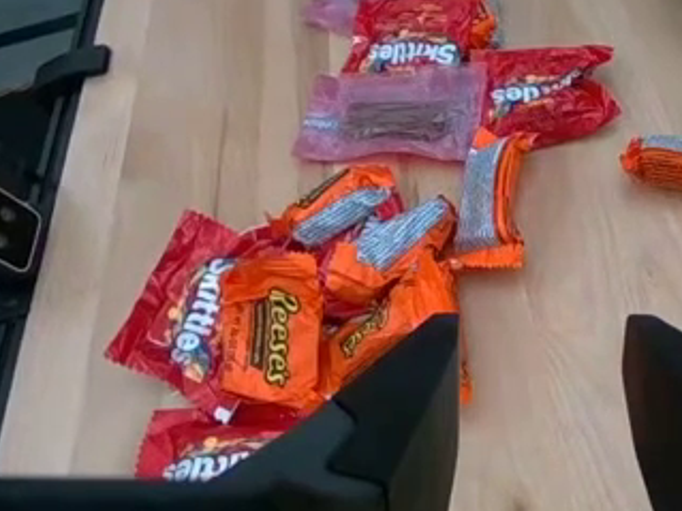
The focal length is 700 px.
how far away is the point at (392,274) from the camera in this shot
I need it in millimetres.
About 322 millimetres

how far away is the point at (71,471) from the camera in this shot
I need it in millimetres.
About 369 millimetres

how far away is the point at (133,3) from the camera in this shot
I need it in millimetres.
About 560 millimetres

how far away is the point at (118,345) from the camera in this shot
I need it in millimetres.
About 364 millimetres

how far away is the point at (157,176) from the camera in this shot
I need it in millimetres.
About 452 millimetres

how far away is the point at (606,167) from the camera in this shot
I need it in millimetres.
About 336 millimetres

camera to the point at (443,99) distance pls
I need it in millimetres.
About 388 millimetres

Between the point at (157,176) and the point at (443,99), what's the distance? I need it in millimetres.
About 185 millimetres

